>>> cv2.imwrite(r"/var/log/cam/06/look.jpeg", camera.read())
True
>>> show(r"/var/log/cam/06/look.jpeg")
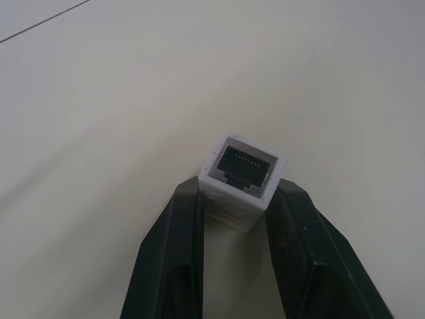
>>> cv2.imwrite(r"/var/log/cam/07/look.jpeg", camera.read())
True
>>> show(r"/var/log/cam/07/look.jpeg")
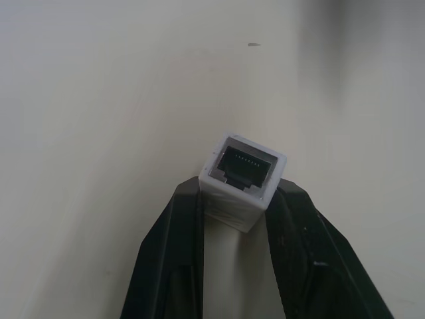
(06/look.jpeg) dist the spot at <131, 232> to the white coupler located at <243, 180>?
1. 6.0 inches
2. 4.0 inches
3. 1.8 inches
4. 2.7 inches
3
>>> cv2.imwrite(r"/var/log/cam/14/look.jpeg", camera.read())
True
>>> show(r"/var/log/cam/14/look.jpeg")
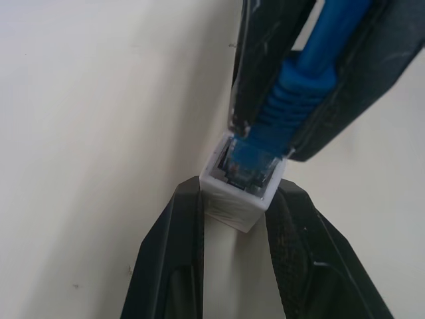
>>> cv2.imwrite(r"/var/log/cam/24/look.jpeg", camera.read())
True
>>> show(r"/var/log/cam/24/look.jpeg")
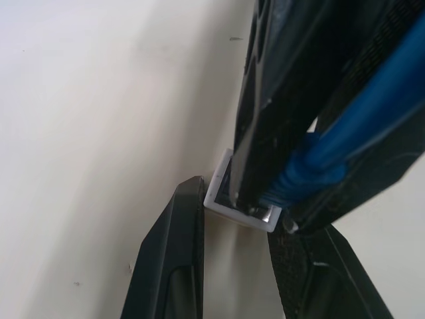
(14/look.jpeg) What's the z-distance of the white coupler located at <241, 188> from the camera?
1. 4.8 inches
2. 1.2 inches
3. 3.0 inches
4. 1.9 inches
3
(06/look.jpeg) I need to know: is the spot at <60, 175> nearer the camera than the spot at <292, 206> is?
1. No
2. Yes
1
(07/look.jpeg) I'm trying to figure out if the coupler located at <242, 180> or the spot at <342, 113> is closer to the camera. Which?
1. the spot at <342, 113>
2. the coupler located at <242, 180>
2
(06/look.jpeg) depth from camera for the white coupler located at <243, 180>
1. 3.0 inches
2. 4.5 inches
1
